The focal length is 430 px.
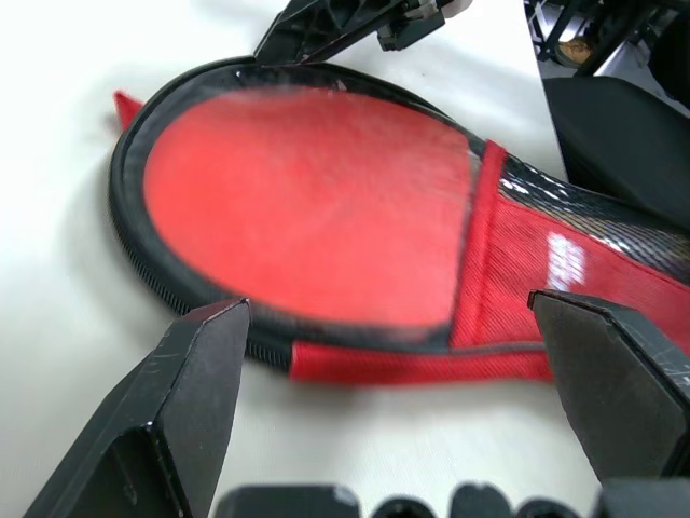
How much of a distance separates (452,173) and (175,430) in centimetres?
18.4

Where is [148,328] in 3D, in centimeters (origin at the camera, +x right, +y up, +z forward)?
(-6.3, -2.2, 13.6)

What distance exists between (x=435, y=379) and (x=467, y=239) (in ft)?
0.22

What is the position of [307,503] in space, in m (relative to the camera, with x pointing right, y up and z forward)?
(-0.005, -0.031, 0.054)

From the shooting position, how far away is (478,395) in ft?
0.50

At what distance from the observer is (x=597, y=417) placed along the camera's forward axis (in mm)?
77

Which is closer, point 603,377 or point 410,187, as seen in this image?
point 603,377

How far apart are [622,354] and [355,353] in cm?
8.2

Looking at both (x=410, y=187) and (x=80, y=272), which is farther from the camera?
(x=410, y=187)

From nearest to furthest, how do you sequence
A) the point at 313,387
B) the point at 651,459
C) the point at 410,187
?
1. the point at 651,459
2. the point at 313,387
3. the point at 410,187

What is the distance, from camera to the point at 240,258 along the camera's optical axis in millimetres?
151

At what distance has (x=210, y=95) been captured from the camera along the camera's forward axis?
19.8 centimetres

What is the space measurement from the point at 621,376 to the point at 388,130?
0.18m

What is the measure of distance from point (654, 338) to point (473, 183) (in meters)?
0.15

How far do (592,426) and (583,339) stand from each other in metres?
0.02

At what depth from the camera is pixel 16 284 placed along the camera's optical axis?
0.14 meters

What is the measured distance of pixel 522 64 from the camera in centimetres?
36.6

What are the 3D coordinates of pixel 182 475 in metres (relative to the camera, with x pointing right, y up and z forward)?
(-0.024, -0.032, 0.063)

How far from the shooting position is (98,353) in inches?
5.07

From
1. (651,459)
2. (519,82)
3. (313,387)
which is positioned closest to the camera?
(651,459)

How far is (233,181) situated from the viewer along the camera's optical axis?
0.569ft

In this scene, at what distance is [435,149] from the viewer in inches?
8.80

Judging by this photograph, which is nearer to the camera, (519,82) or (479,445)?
(479,445)
